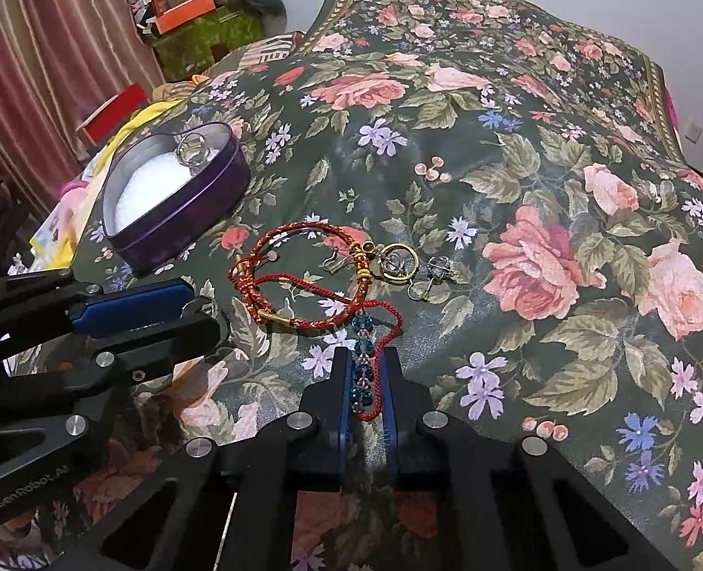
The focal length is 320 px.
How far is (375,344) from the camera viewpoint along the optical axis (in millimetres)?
126

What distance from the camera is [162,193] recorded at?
6.48 inches

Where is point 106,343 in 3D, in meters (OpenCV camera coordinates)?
(-0.086, 0.021, 0.087)

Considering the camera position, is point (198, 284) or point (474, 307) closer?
point (474, 307)

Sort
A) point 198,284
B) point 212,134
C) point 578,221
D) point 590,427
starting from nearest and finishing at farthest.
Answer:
1. point 590,427
2. point 578,221
3. point 198,284
4. point 212,134

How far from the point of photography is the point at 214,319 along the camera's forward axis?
0.393 ft

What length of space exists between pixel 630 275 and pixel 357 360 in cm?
12.1

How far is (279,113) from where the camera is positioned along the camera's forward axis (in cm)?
20.1

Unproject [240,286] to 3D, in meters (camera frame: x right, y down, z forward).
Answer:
(-0.051, 0.000, 0.143)

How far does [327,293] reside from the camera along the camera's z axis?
5.49 inches

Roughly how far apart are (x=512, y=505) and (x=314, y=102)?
0.741ft

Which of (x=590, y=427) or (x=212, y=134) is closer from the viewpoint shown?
(x=590, y=427)

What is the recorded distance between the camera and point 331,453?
71 mm

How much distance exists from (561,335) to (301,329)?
0.103m

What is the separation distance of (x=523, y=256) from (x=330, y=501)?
0.127 m

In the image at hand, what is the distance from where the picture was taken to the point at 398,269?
0.144 meters

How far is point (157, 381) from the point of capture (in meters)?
0.124
